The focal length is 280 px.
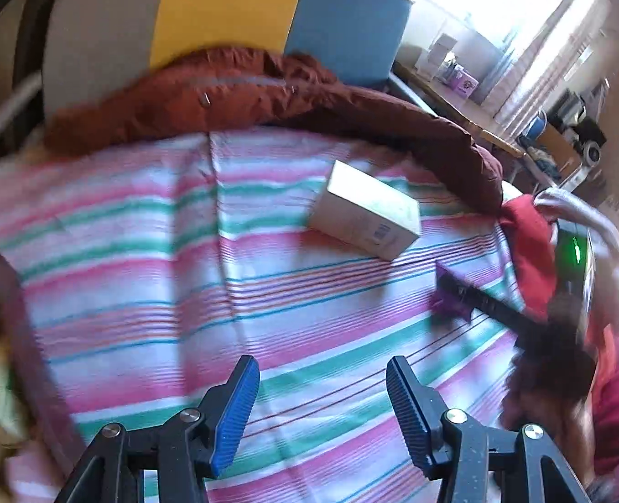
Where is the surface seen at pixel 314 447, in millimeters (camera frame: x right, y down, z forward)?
(2, 130, 154)

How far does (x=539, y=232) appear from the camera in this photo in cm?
34.7

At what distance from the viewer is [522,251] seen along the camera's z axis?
1.158ft

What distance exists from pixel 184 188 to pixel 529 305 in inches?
17.88

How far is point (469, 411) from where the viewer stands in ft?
0.666

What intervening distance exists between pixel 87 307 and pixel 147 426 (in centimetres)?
9.8

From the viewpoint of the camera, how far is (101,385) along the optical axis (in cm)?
13.5

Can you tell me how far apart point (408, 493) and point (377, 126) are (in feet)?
1.434

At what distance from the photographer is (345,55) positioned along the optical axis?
2.365 feet

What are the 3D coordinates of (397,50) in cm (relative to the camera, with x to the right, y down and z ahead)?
(28.3, -70.3, 74.9)

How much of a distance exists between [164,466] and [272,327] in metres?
0.151

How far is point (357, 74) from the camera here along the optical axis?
30.79 inches

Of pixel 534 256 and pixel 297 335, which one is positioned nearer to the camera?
pixel 297 335

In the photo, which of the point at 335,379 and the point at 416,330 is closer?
the point at 335,379

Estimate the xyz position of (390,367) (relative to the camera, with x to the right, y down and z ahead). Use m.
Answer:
(0.034, 0.048, 0.107)

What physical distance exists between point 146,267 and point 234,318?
0.284 feet

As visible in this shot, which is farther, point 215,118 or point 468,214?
point 468,214

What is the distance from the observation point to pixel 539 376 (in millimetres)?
125

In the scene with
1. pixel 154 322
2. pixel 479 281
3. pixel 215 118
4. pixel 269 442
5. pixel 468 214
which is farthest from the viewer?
pixel 468 214

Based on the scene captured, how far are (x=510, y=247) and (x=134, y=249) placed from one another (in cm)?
50.0

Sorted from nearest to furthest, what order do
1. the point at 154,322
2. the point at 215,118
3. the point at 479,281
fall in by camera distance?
the point at 154,322, the point at 215,118, the point at 479,281

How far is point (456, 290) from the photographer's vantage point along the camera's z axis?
0.240m

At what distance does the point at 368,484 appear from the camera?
5.71 inches
